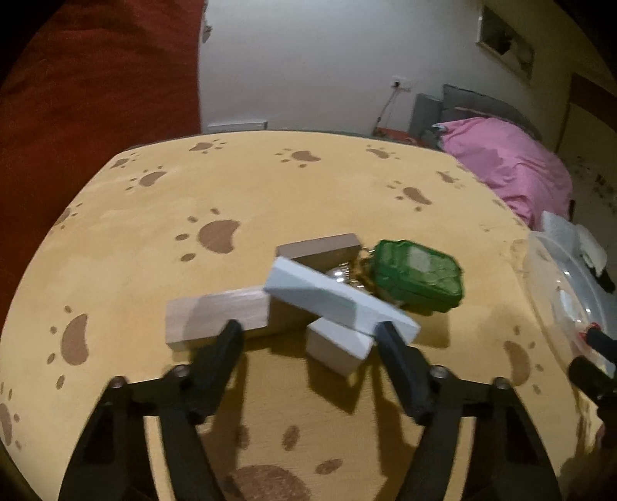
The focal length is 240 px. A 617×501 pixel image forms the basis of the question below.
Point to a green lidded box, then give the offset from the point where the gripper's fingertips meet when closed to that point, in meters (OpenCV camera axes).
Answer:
[417, 274], offset (0.067, -0.027, 0.007)

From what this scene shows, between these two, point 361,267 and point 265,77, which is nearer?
point 361,267

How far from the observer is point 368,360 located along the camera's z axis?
0.443ft

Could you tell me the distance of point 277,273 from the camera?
0.386 ft

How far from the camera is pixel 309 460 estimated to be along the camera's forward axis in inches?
3.59

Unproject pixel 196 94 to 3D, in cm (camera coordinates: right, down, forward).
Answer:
(-68.0, -101.2, 105.2)

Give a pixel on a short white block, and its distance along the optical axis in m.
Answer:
(339, 347), 0.110 m

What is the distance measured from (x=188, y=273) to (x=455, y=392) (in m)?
0.179

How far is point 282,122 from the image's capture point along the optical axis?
1.426 meters

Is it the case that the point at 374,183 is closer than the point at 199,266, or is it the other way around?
the point at 199,266

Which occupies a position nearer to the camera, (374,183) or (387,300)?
(387,300)

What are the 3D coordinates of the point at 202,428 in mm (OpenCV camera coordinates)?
(-57, 89, 95)

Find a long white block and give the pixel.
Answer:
(332, 301)

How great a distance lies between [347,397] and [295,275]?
2.96 inches

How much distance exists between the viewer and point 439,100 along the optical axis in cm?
130.5

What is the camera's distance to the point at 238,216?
0.706 feet

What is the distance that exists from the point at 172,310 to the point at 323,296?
91mm

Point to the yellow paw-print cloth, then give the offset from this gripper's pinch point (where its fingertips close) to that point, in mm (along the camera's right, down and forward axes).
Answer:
(154, 239), offset (-141, -55, 53)

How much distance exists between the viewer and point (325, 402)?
11.5 centimetres

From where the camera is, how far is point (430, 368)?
0.077 metres

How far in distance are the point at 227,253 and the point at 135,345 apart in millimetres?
101
